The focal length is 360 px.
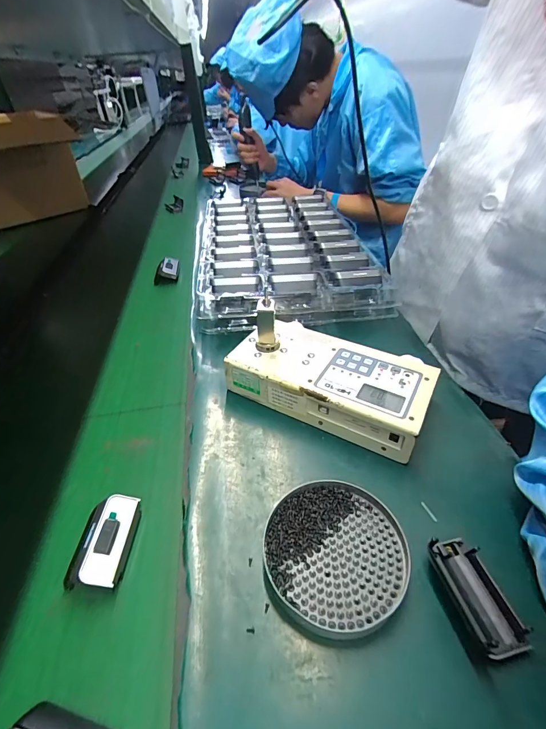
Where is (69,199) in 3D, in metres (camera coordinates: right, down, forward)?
(-0.651, -0.529, 1.122)

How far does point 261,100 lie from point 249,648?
1.065 metres

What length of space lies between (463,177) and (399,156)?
1.458 ft

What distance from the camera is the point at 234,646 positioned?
0.864 ft

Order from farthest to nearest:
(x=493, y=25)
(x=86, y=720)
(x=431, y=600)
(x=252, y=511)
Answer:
1. (x=493, y=25)
2. (x=252, y=511)
3. (x=431, y=600)
4. (x=86, y=720)

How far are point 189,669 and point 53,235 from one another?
1.063 metres

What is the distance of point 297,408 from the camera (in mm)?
410

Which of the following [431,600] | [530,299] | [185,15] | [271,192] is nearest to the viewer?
[431,600]

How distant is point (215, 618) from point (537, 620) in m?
0.233

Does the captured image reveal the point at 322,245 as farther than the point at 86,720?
Yes

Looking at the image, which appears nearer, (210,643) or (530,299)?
(210,643)

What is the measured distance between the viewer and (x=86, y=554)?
0.976 feet

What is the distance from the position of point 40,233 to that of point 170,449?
0.857 m

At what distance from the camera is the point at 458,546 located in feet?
1.000

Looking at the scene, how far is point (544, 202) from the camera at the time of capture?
1.375 feet

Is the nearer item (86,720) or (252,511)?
(86,720)

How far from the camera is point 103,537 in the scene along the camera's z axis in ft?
1.018

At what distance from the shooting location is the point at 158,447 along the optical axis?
1.333 feet

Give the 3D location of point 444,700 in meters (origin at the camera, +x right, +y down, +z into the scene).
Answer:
(0.111, 0.218, 0.241)

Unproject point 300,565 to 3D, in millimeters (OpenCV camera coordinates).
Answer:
(22, 161, 292)

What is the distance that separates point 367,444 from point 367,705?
20.3 centimetres

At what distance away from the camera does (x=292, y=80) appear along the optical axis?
2.668 feet

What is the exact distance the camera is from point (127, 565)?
31.3cm
